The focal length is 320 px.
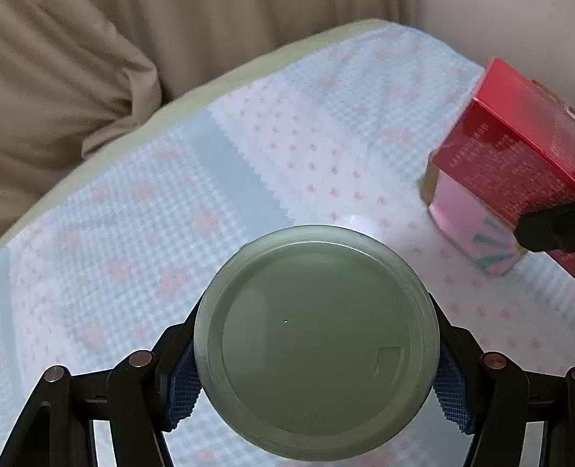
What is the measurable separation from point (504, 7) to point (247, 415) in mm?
952

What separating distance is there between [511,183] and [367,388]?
0.294 feet

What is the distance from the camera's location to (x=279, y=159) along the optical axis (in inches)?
20.68

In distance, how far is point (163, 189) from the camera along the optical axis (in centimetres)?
54.0

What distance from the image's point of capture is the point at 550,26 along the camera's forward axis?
45.3 cm

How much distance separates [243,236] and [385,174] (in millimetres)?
233

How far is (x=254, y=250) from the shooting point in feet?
0.300

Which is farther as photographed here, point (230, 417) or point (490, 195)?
point (490, 195)

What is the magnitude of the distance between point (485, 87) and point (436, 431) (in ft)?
1.162

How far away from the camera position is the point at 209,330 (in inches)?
3.41

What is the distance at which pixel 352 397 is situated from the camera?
7.8cm

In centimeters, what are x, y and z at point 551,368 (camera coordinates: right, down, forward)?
(32.3, 17.9, 27.8)

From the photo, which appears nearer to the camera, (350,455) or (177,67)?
(350,455)

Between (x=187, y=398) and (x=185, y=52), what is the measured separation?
77.1cm

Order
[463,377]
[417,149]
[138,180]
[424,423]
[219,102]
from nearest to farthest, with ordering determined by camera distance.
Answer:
[463,377], [424,423], [417,149], [138,180], [219,102]

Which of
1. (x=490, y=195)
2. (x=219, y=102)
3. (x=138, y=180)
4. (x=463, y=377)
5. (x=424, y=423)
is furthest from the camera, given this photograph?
(x=219, y=102)

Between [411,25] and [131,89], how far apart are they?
83.1 centimetres

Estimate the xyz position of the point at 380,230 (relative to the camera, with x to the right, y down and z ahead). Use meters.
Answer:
(0.127, -0.003, 0.430)

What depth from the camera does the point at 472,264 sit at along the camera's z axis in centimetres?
37.8

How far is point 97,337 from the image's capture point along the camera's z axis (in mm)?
420

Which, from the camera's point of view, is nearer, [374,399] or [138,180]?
[374,399]

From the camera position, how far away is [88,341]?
41.8cm

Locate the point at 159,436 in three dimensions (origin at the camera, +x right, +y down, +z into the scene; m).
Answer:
(-0.029, 0.044, 0.056)
